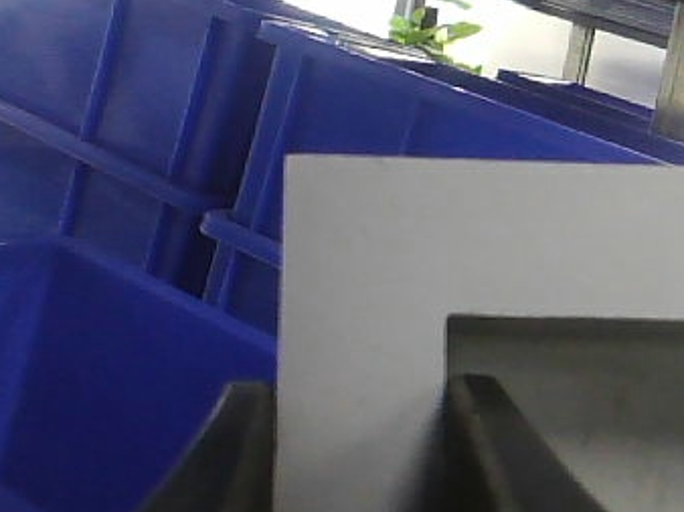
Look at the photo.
<question>The spot at pixel x=118, y=124 or the spot at pixel x=347, y=504, which one's closer?</question>
<answer>the spot at pixel x=347, y=504</answer>
<question>The spot at pixel x=664, y=302 or the spot at pixel x=164, y=235, which one's closer?</question>
<answer>the spot at pixel x=664, y=302</answer>
<question>The spot at pixel x=233, y=33 or the spot at pixel x=233, y=490, which one's closer?</question>
<answer>the spot at pixel x=233, y=490</answer>
<question>Find the depth of the spot at pixel x=409, y=391. Round it.</question>
<answer>around 5 inches</answer>
<question>What distance separates the spot at pixel x=233, y=33 from the spot at pixel x=347, y=504? Round it.</question>
<answer>around 28 inches</answer>
<question>What's the length of the vector from the spot at pixel x=118, y=124 to the spot at pixel x=664, y=302? Round it.</question>
<answer>around 30 inches</answer>
